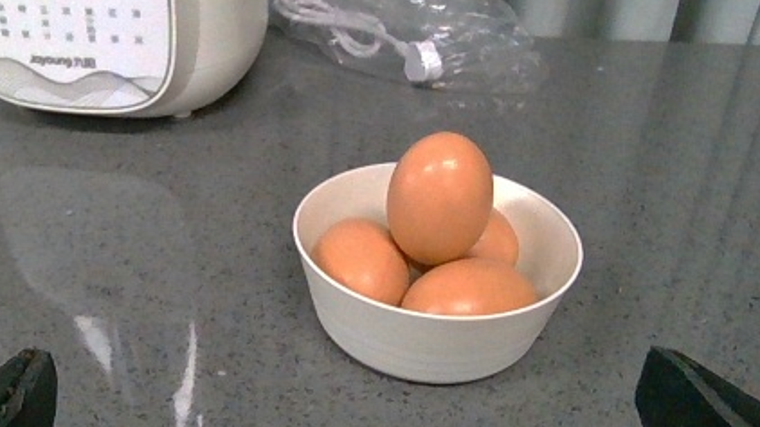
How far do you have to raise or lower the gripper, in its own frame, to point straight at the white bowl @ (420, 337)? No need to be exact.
Down by 10 centimetres.
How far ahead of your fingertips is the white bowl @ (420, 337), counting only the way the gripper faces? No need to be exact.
Roughly 13 centimetres.
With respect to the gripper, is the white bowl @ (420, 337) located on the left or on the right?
Right.
